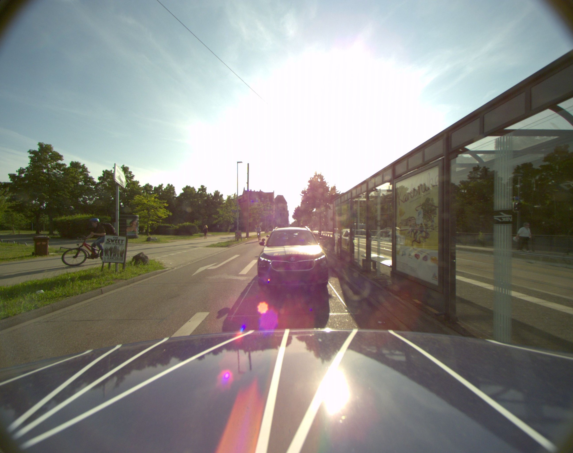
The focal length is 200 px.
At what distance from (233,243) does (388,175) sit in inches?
664

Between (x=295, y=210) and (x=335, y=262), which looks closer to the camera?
(x=335, y=262)

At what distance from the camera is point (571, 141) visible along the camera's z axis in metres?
2.59

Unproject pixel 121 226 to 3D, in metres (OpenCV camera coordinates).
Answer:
(-17.34, -0.19, 20.99)

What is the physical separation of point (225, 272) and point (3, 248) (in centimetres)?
1809

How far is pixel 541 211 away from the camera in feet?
77.5

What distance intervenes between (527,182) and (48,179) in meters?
58.8

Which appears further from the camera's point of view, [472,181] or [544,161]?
[472,181]

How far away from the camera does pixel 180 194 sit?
53.1 metres

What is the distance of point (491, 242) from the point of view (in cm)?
1388

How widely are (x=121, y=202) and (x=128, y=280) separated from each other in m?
43.1

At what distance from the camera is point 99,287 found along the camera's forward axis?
553 centimetres

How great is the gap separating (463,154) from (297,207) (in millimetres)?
32229

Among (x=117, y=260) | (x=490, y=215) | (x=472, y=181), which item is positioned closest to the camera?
(x=472, y=181)

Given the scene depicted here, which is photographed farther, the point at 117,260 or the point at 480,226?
the point at 480,226

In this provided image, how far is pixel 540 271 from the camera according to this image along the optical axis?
307 inches

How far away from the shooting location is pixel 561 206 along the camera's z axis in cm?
1851

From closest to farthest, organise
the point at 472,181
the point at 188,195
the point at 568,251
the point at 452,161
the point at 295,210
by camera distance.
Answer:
the point at 452,161
the point at 472,181
the point at 568,251
the point at 295,210
the point at 188,195

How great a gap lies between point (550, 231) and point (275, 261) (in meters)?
29.7

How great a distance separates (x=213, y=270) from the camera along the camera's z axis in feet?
26.4

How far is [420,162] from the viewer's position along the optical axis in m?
3.16

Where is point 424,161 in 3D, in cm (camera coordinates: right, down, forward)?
(211, -103, 310)

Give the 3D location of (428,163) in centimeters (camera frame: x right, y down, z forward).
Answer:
(204, -95, 293)
